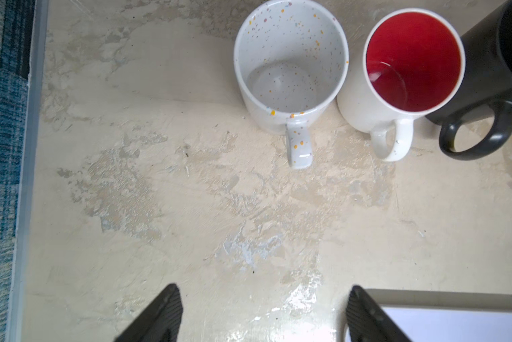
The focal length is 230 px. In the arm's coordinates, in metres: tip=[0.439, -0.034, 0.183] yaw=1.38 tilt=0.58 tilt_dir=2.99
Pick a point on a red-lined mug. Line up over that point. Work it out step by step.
Red-lined mug: pixel (414, 62)
Spot straight below the gripper: (268, 234)
Offset right in the image ≈ 0.151 m
Offset up in the image ≈ 0.167 m
Image right, in the arm's axes = (cos(yaw), sin(yaw)) = (cos(1.38), sin(1.38)) = (0.190, 0.982)
Image up, in the arm's axes = (-sin(yaw), cos(yaw)) = (-0.982, 0.190)
Move = offset right × image right + offset up × image up = 0.151 × (0.190, 0.982) + 0.167 × (-0.982, 0.190) = (-0.135, 0.180) m
New position = tip + move = (0.439, -0.034) + (-0.135, 0.180) = (0.304, 0.146) m
Length of the move = √((-0.135)² + 0.180²) = 0.225 m
Lined up already (within 0.02 m)? 0.225 ≥ 0.02, so no
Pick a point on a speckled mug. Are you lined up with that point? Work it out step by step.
Speckled mug: pixel (290, 65)
Spot straight below the gripper: (268, 234)
Offset right in the image ≈ 0.027 m
Offset up in the image ≈ 0.180 m
Image right, in the arm's axes = (cos(yaw), sin(yaw)) = (cos(1.38), sin(1.38)) = (0.190, 0.982)
Image up, in the arm's axes = (-sin(yaw), cos(yaw)) = (-0.982, 0.190)
Move = offset right × image right + offset up × image up = 0.027 × (0.190, 0.982) + 0.180 × (-0.982, 0.190) = (-0.172, 0.061) m
New position = tip + move = (0.439, -0.034) + (-0.172, 0.061) = (0.267, 0.027) m
Length of the move = √((-0.172)² + 0.061²) = 0.182 m
Lined up (within 0.02 m)? 0.182 ≥ 0.02, so no
